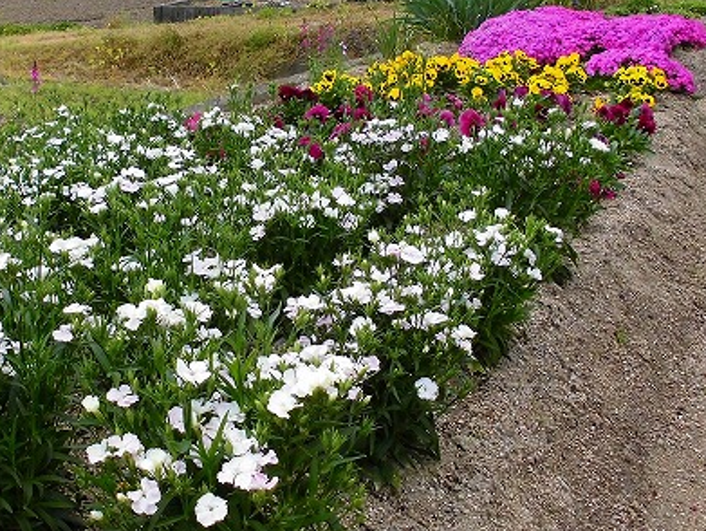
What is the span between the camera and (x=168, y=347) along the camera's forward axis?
195cm

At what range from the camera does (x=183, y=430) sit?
173 centimetres

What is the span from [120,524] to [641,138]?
11.6ft

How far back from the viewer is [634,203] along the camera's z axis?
4.60 meters

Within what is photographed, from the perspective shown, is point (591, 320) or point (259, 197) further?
point (591, 320)

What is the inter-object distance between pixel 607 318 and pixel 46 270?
2244mm

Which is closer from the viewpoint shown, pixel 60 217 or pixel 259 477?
pixel 259 477

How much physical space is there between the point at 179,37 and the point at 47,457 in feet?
31.0

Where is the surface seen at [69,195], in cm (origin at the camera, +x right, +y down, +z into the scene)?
(-109, -27, 331)

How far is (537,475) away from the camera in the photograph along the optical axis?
2.71 m

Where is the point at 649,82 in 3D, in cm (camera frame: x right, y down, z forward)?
(189, -118, 583)

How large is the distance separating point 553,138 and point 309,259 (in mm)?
1311

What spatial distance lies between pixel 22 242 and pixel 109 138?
1327mm

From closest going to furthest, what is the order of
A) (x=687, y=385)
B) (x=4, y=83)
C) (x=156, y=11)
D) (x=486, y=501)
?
(x=486, y=501) < (x=687, y=385) < (x=4, y=83) < (x=156, y=11)

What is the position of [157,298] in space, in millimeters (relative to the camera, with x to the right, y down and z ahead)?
(-452, 78, 2021)

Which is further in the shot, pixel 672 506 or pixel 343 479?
pixel 672 506

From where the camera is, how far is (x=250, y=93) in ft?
14.5

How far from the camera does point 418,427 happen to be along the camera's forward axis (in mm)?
2384

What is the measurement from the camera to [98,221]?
9.73 feet

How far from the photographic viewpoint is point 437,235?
2849 mm

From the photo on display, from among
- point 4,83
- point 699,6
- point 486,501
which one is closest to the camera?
point 486,501

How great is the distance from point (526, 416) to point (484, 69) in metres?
3.07

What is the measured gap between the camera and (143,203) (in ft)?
9.53
